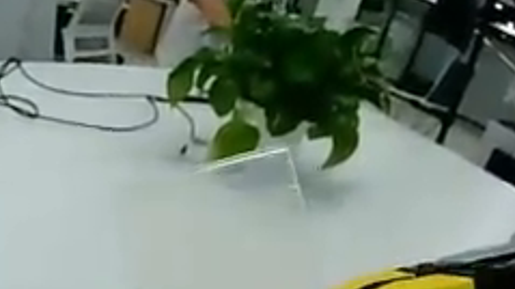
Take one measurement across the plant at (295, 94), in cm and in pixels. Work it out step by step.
Actual size ≈ 27.5 cm
Opposite edges: (193, 55), (358, 119)
Size in the image = √((358 − 193)² + (119 − 55)²) = 177 px
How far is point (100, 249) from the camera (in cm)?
46.0
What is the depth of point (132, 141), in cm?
74.7
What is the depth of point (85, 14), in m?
2.437
